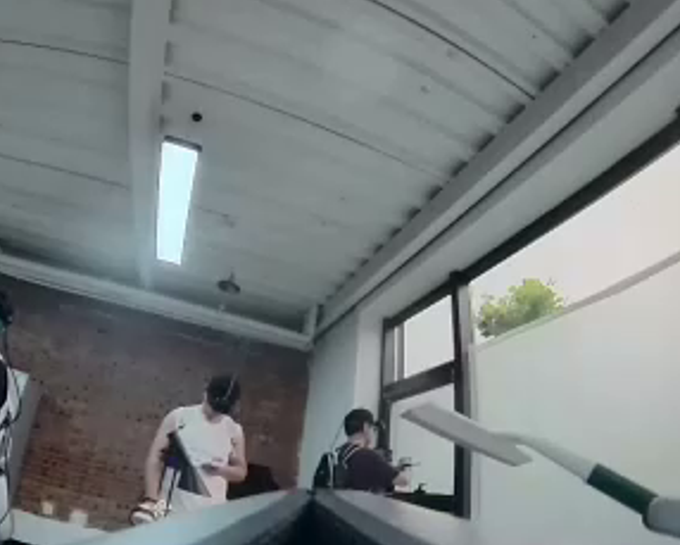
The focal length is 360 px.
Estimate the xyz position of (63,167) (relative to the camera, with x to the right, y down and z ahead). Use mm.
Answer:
(-1952, -814, 2159)

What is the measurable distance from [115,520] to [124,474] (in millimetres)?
401

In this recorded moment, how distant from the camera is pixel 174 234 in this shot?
218.3 centimetres

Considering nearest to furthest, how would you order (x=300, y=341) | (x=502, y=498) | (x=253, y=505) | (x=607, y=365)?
1. (x=253, y=505)
2. (x=607, y=365)
3. (x=502, y=498)
4. (x=300, y=341)

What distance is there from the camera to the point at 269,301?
11.971 ft

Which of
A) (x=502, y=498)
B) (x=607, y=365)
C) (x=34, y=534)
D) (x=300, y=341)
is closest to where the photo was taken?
(x=607, y=365)

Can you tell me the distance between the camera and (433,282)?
2.60 metres

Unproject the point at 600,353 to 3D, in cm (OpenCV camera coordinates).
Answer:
(114.9, 32.1, 137.1)

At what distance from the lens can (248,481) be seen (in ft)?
8.67

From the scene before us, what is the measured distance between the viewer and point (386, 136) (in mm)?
1992

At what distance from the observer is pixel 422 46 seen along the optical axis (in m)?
1.55

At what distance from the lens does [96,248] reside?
9.646ft

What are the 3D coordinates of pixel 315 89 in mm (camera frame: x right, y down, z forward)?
(-119, -947, 1783)

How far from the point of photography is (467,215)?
2105mm

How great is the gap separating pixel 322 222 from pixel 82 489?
295.1 centimetres

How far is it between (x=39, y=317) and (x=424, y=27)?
3708 millimetres

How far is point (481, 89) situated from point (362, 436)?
200.5cm

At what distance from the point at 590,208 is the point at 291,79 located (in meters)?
1.66

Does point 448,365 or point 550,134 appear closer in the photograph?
point 550,134

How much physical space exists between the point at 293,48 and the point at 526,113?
1176mm

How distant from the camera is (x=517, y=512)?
1402 mm

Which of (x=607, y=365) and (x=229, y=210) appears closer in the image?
(x=607, y=365)

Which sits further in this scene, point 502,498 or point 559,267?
point 559,267
